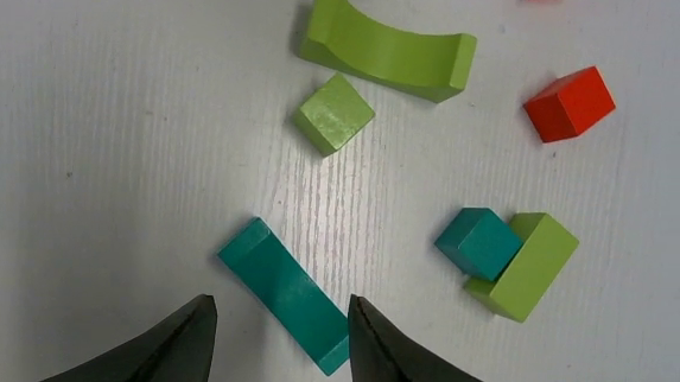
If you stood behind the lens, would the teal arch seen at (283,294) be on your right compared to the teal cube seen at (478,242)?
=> no
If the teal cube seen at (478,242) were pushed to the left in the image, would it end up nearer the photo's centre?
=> yes
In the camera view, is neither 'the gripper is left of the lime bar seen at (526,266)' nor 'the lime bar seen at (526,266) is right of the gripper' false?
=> yes
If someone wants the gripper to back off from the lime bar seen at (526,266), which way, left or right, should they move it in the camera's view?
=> left
